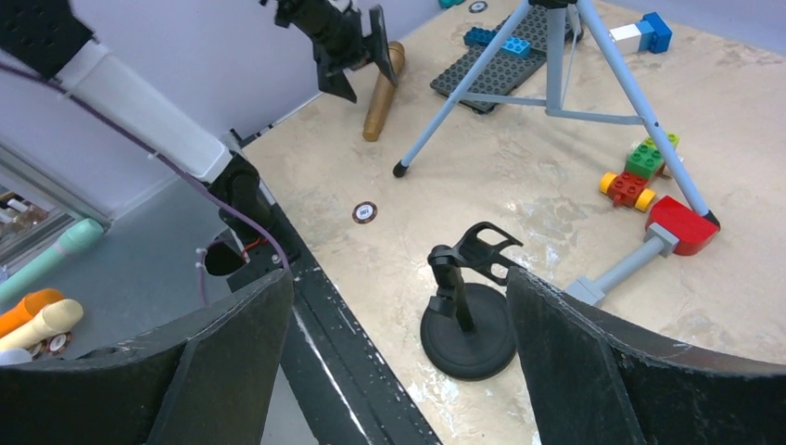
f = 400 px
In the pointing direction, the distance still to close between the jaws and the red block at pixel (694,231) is 21 cm.
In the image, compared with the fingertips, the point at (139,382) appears lower.
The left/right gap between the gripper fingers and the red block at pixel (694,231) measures 32 cm to the right.
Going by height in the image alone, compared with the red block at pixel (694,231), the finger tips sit lower.
